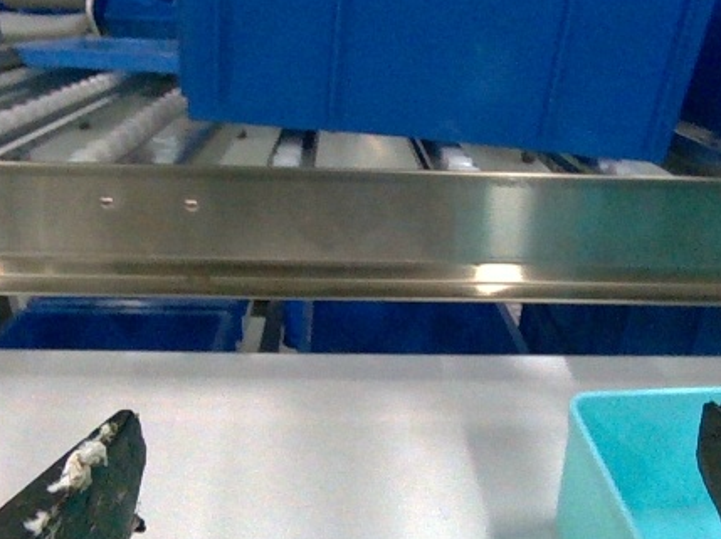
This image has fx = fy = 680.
Please identify which of the point at (649, 125) and the point at (479, 470) is nearest the camera.
A. the point at (649, 125) B. the point at (479, 470)
B. the point at (479, 470)
The point at (636, 128) closer than 0.49 m to the lens?
A. No B. Yes
A. No
camera to the point at (128, 247) longer than camera to the point at (644, 74)?
A. Yes B. No
B. No
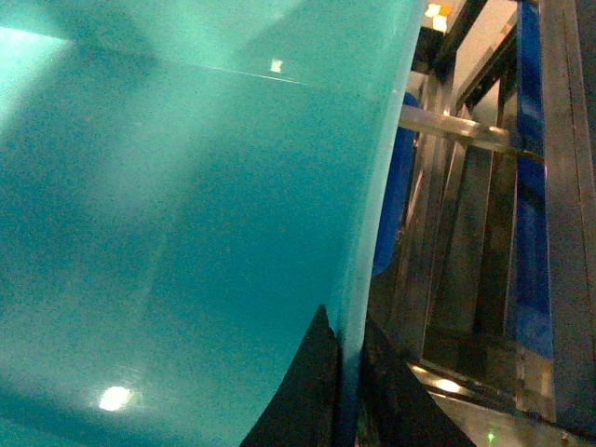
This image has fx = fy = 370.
Please identify which of the point at (127, 39) and the point at (111, 375) is nearest the camera.
A. the point at (111, 375) B. the point at (127, 39)
A. the point at (111, 375)
The point at (212, 336) closer than 0.07 m to the lens?
A. Yes B. No
B. No
camera to the point at (141, 394) longer than camera to the point at (99, 183)?
A. No B. Yes
A. No
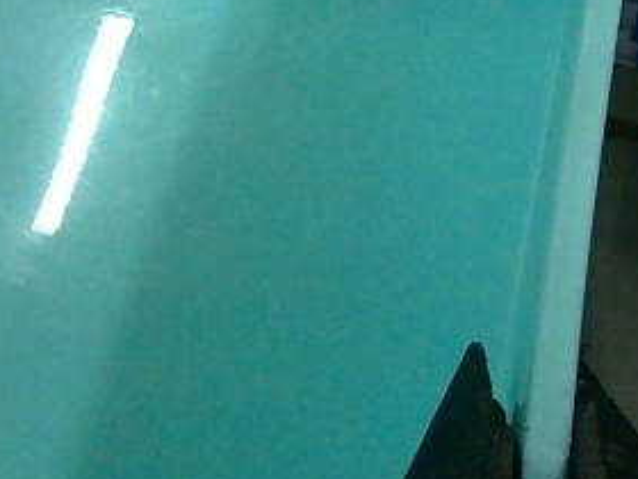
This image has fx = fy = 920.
The point at (140, 204) closer than 0.34 m to the lens?
A. No B. Yes
B. Yes
